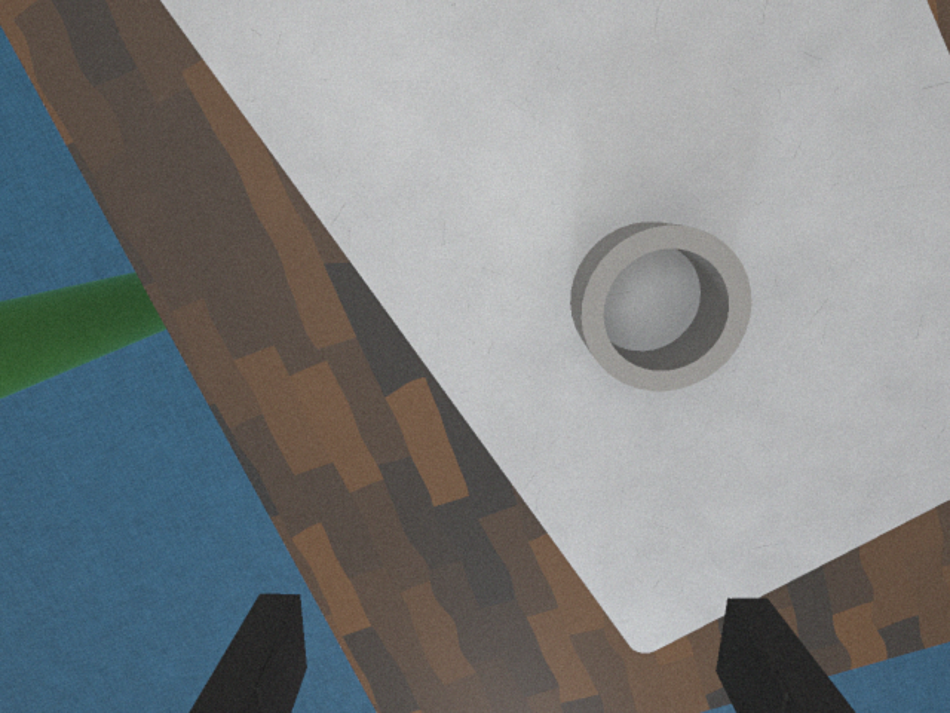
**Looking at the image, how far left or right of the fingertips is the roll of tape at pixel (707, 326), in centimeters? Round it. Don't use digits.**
right fourteen centimetres

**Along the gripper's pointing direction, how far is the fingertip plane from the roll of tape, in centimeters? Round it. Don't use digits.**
twenty-five centimetres

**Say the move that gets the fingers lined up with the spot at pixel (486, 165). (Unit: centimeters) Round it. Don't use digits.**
left zero centimetres, up twelve centimetres

